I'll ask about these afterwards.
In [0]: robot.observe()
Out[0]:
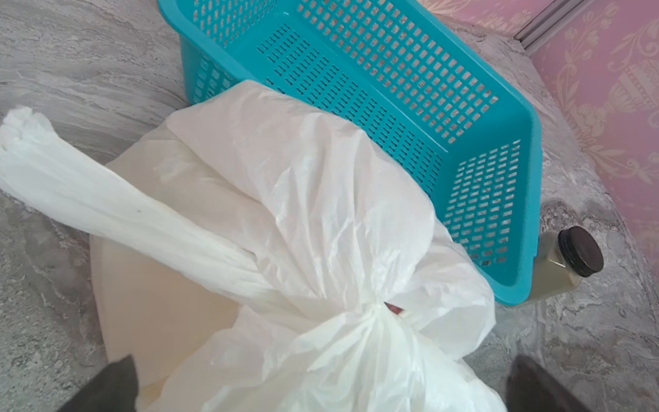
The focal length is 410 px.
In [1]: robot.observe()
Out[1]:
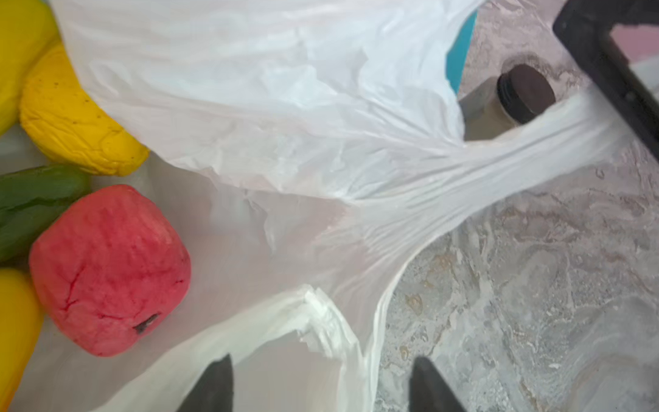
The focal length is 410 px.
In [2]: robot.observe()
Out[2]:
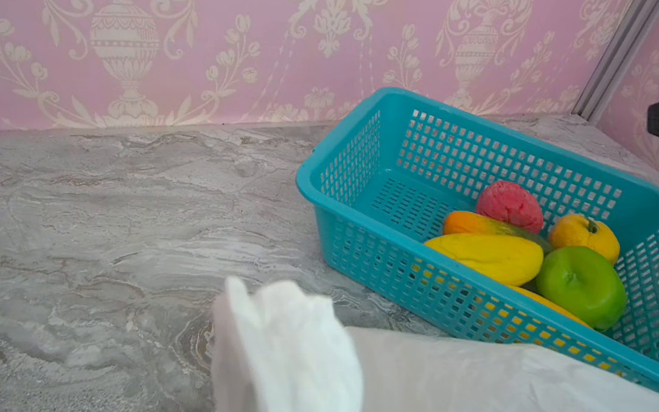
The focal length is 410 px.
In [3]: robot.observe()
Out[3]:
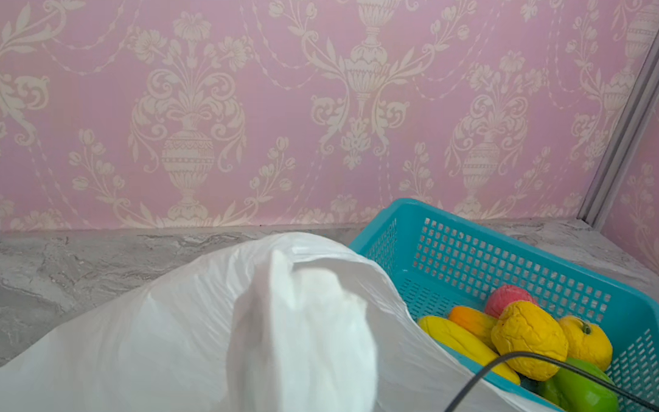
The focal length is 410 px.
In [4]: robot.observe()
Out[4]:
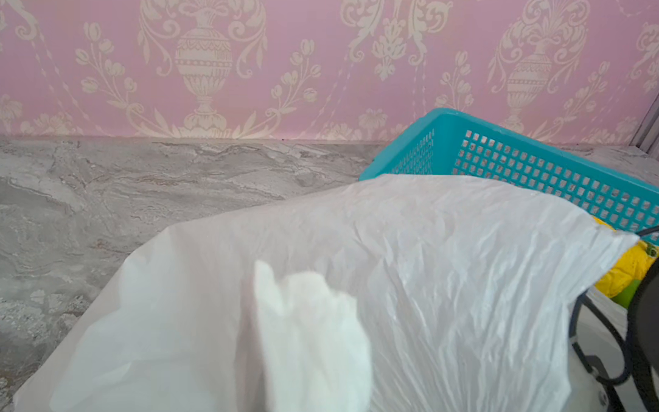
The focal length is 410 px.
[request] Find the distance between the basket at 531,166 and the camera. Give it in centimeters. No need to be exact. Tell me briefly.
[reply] 54 cm or so.
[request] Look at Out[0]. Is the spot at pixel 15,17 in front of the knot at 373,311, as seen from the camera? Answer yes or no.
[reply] no
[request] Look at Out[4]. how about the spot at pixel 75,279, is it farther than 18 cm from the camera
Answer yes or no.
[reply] yes
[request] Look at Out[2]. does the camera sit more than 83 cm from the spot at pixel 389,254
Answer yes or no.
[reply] no
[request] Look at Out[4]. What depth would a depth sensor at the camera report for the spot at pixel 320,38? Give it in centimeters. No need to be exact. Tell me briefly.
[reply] Roughly 59 cm from the viewpoint.
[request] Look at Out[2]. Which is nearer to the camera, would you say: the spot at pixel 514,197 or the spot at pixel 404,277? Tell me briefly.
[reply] Going with the spot at pixel 404,277.
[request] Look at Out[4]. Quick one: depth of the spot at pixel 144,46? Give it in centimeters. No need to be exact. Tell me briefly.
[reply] 55 cm.
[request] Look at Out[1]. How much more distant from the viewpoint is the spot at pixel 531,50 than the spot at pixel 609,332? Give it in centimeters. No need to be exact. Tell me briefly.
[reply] Something like 9 cm.
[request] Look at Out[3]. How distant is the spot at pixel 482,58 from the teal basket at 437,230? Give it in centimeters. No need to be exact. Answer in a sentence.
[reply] The distance is about 30 cm.
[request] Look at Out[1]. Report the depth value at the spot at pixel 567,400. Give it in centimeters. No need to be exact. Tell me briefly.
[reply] About 36 cm.
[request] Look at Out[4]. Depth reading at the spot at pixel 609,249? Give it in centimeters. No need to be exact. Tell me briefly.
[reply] Close to 18 cm.
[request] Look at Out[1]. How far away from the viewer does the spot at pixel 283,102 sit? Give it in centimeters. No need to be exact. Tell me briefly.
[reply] Estimated at 9 cm.
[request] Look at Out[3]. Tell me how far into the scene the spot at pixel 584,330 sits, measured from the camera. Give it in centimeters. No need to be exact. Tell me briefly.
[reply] About 54 cm from the camera.
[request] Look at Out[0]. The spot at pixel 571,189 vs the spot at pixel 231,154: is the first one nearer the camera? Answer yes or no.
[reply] no
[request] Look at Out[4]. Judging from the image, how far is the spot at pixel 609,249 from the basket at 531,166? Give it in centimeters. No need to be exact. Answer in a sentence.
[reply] They're about 39 cm apart.
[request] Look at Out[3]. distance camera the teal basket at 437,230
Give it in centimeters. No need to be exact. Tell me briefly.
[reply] Roughly 64 cm.
